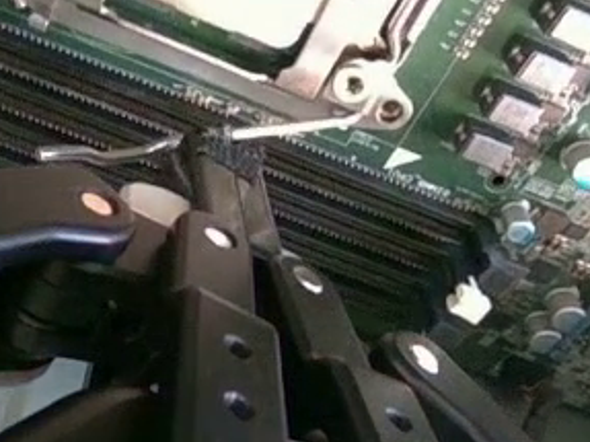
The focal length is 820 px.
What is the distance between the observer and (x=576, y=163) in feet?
0.620

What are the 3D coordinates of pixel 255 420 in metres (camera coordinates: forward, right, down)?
(0.083, -0.004, 0.020)

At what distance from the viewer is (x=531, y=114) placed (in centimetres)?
18.3

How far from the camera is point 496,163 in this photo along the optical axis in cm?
18.9

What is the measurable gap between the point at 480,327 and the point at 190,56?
0.110m

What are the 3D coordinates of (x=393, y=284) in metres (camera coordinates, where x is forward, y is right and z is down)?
(0.214, 0.024, 0.016)

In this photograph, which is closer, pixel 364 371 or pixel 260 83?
pixel 364 371

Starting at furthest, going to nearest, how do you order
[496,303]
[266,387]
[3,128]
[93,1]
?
[496,303], [3,128], [93,1], [266,387]

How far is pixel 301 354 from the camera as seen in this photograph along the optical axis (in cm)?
10.9

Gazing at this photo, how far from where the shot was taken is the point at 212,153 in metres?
0.151

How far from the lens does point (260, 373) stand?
3.61 inches

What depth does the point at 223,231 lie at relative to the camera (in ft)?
0.410

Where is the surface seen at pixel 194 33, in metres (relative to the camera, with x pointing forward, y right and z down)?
(0.173, -0.022, -0.040)

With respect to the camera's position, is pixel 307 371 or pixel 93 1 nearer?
pixel 307 371

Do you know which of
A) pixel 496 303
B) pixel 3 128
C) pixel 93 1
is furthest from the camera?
pixel 496 303

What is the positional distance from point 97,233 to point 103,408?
0.029 metres

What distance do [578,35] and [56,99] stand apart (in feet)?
0.361

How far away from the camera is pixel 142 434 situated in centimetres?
8.3

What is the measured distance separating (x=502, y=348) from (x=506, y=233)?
0.156 feet

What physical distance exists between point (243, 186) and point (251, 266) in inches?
1.10

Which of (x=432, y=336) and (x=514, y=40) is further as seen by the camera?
(x=432, y=336)

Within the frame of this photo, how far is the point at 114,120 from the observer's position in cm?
18.5
